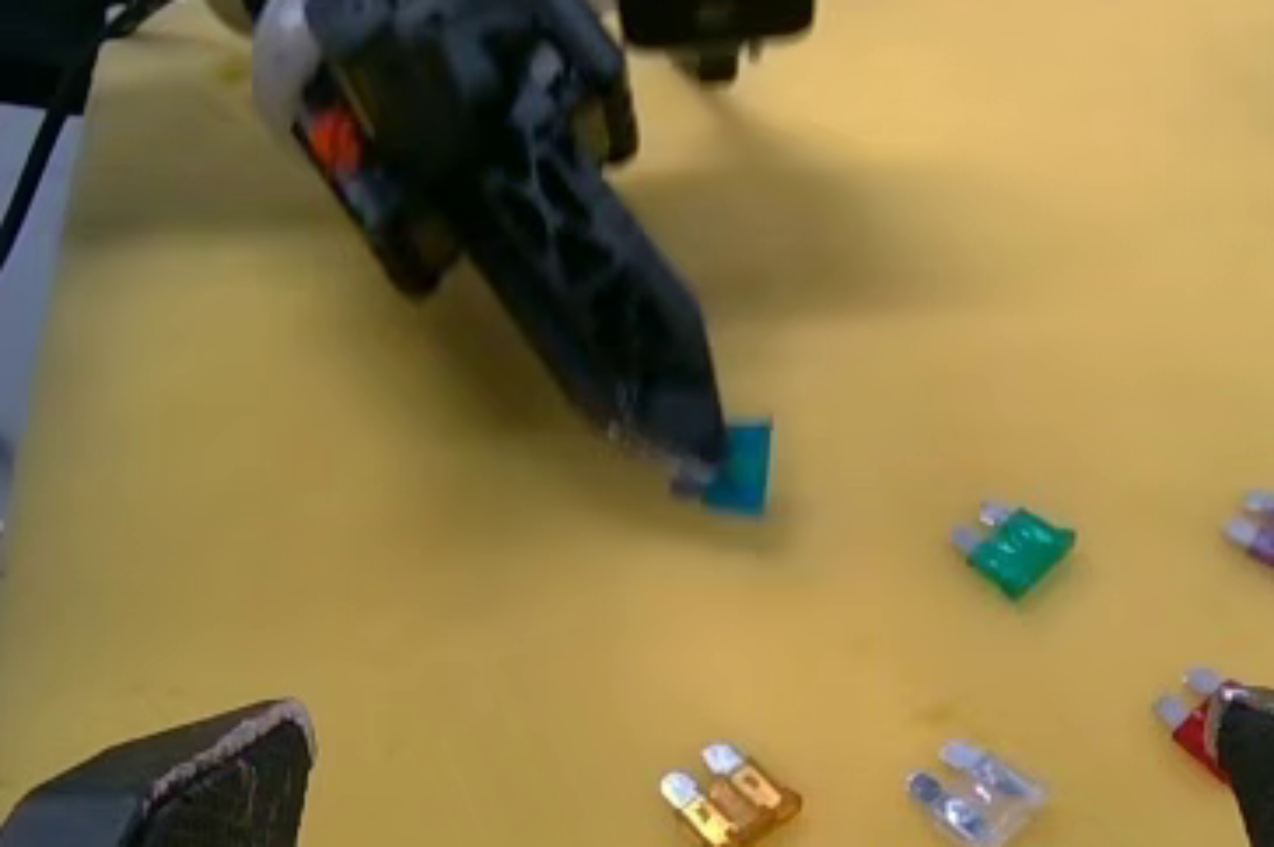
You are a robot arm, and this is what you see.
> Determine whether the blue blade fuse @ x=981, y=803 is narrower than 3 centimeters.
Yes
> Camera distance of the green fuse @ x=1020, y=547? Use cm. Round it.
About 26 centimeters from the camera.
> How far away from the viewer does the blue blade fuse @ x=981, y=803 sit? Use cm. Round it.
I'd estimate 23 centimeters.
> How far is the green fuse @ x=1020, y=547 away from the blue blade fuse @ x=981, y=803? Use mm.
Close to 56 millimeters.
